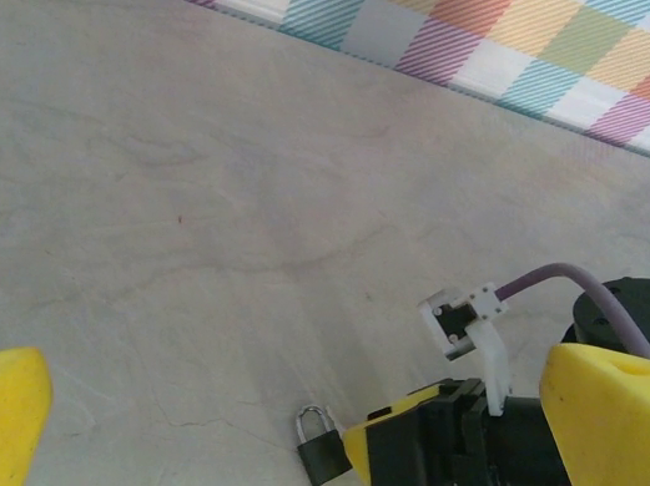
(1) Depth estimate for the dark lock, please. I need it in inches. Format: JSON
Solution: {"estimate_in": 13.3}
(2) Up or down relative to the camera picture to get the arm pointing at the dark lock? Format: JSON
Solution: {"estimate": "down"}
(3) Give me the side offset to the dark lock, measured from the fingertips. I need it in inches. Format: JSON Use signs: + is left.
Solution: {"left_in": -0.9}
